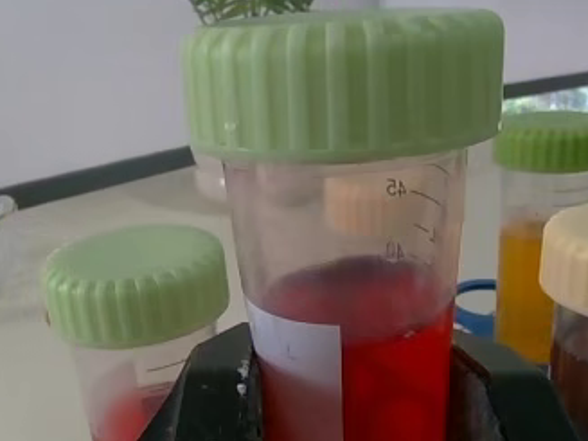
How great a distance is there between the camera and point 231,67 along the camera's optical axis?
0.213ft

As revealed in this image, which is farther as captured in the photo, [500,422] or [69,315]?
[69,315]

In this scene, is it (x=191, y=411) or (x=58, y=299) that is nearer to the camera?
(x=191, y=411)

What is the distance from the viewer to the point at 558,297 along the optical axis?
0.124 m

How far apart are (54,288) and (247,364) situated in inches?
2.28

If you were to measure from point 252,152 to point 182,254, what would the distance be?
0.217ft

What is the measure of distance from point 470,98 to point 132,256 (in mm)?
79

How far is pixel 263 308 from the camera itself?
0.077 m

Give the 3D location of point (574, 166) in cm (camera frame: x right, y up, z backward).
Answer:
(7.8, 1.5, -20.2)

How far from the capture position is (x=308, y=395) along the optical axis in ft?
0.246

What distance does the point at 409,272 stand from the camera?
72 mm

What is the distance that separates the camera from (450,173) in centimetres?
7.2

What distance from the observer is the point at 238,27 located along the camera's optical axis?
6.6cm

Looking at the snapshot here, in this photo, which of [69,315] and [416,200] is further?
[69,315]

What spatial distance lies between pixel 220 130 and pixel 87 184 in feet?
2.284

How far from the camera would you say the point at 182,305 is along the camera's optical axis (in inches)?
4.85

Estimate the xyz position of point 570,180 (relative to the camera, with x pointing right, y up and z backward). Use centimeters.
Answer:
(7.7, 1.1, -20.3)

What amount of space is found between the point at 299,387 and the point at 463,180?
28mm

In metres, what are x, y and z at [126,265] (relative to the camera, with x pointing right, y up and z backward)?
(-0.029, -0.008, -0.125)

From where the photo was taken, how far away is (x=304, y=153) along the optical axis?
65 millimetres
